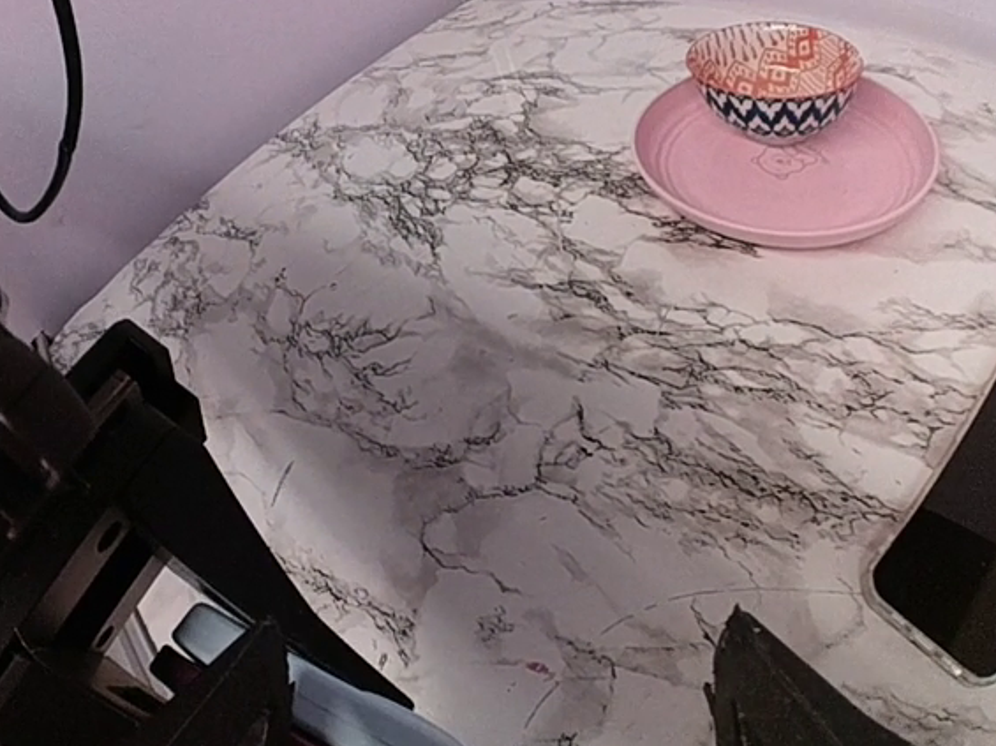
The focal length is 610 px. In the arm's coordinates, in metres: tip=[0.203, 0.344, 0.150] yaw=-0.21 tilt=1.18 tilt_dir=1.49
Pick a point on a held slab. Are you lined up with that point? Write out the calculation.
Held slab: at (327, 718)
Spot straight below the gripper: (612, 723)
Gap right in the image: about -0.039 m
Gap up in the image: about -0.010 m
Image right, in the arm's axes = (cos(yaw), sin(yaw)) = (cos(-0.21), sin(-0.21)) = (0.978, -0.208)
Image up, in the arm's axes = (-sin(yaw), cos(yaw)) = (0.208, 0.978)
Move = gap right * image right + gap up * image up = -0.039 * (0.978, -0.208) + (-0.010) * (0.208, 0.978) = (-0.040, -0.002) m
New position = tip + move = (0.203, 0.344) + (-0.040, -0.002) = (0.163, 0.342) m
Length of the move = sqrt((-0.040)^2 + (-0.002)^2) = 0.040 m
Lined up (within 0.02 m)? 0.040 >= 0.02, so no
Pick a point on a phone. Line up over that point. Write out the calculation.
Phone: at (989, 515)
Spot straight below the gripper: (612, 723)
Gap right in the image: about 0.164 m
Gap up in the image: about 0.045 m
Image right, in the arm's axes = (cos(yaw), sin(yaw)) = (cos(-0.21), sin(-0.21)) = (0.978, -0.208)
Image up, in the arm's axes = (-sin(yaw), cos(yaw)) = (0.208, 0.978)
Move = gap right * image right + gap up * image up = 0.164 * (0.978, -0.208) + 0.045 * (0.208, 0.978) = (0.170, 0.010) m
New position = tip + move = (0.203, 0.344) + (0.170, 0.010) = (0.373, 0.354) m
Length of the move = sqrt(0.170^2 + 0.010^2) = 0.170 m
Lined up before moving (within 0.02 m)? 0.170 >= 0.02, so no
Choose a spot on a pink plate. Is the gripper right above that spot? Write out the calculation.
Pink plate: at (864, 180)
Spot straight below the gripper: (612, 723)
Gap right in the image: about 0.195 m
Gap up in the image: about 0.261 m
Image right, in the arm's axes = (cos(yaw), sin(yaw)) = (cos(-0.21), sin(-0.21)) = (0.978, -0.208)
Image up, in the arm's axes = (-sin(yaw), cos(yaw)) = (0.208, 0.978)
Move = gap right * image right + gap up * image up = 0.195 * (0.978, -0.208) + 0.261 * (0.208, 0.978) = (0.245, 0.215) m
New position = tip + move = (0.203, 0.344) + (0.245, 0.215) = (0.448, 0.559) m
Length of the move = sqrt(0.245^2 + 0.215^2) = 0.326 m
Lined up (within 0.02 m)? 0.326 >= 0.02, so no
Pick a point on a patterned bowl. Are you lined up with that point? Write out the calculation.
Patterned bowl: at (776, 78)
Spot straight below the gripper: (612, 723)
Gap right in the image: about 0.178 m
Gap up in the image: about 0.371 m
Image right, in the arm's axes = (cos(yaw), sin(yaw)) = (cos(-0.21), sin(-0.21)) = (0.978, -0.208)
Image up, in the arm's axes = (-sin(yaw), cos(yaw)) = (0.208, 0.978)
Move = gap right * image right + gap up * image up = 0.178 * (0.978, -0.208) + 0.371 * (0.208, 0.978) = (0.251, 0.326) m
New position = tip + move = (0.203, 0.344) + (0.251, 0.326) = (0.454, 0.670) m
Length of the move = sqrt(0.251^2 + 0.326^2) = 0.411 m
Lined up (within 0.02 m)? 0.411 >= 0.02, so no
